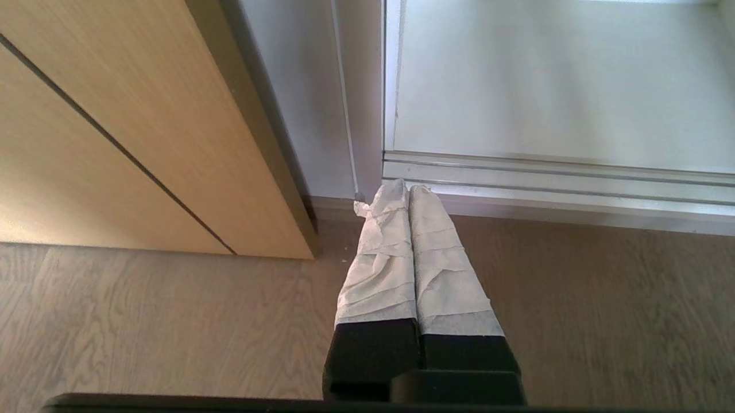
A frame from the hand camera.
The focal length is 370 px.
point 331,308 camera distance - 0.667 metres
